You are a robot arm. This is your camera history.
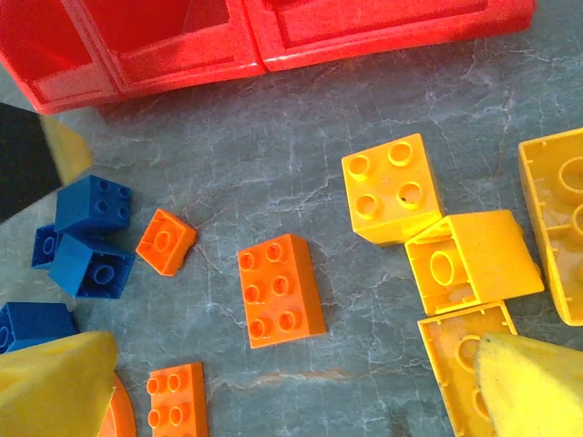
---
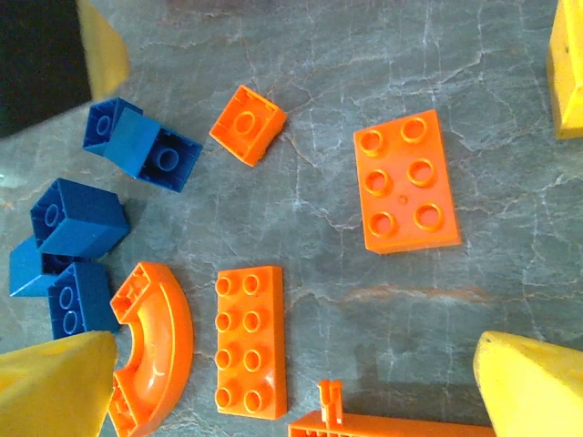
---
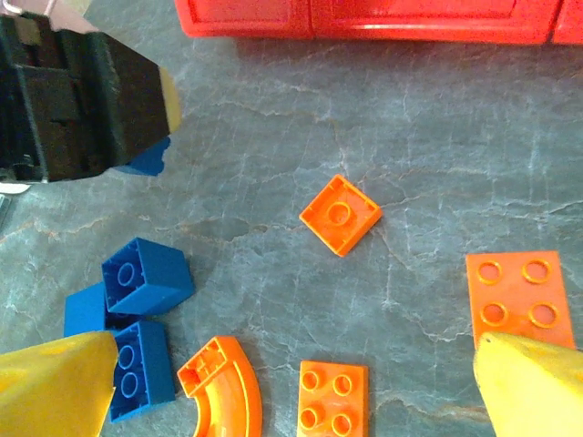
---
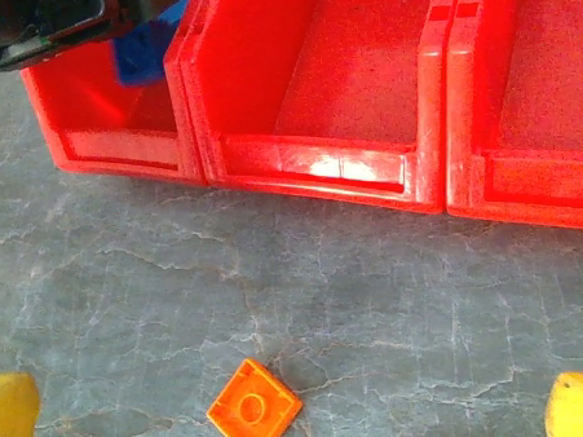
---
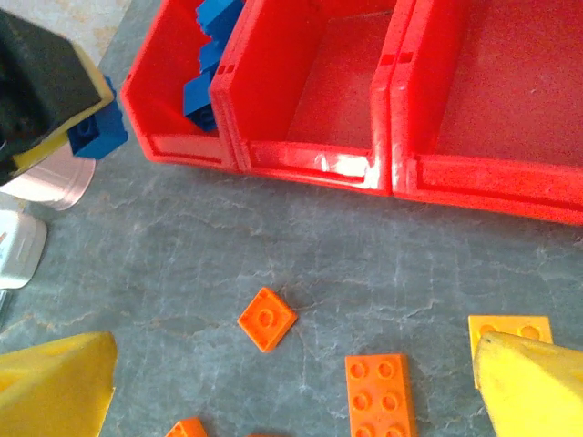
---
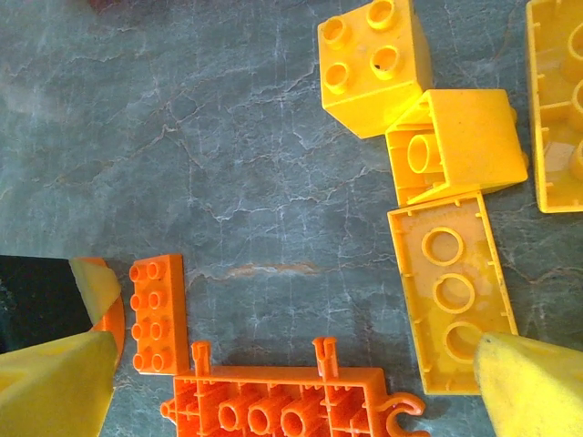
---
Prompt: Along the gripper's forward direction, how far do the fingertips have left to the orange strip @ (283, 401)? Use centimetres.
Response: 2.9 cm

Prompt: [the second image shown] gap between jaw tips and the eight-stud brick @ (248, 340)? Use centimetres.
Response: 7.0 cm

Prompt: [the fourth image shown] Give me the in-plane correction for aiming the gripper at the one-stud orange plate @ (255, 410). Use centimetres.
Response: left by 1.7 cm, down by 10.6 cm

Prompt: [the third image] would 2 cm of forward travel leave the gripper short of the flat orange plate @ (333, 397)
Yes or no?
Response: yes

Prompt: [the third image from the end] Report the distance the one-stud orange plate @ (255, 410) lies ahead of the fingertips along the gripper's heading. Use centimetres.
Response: 9.3 cm

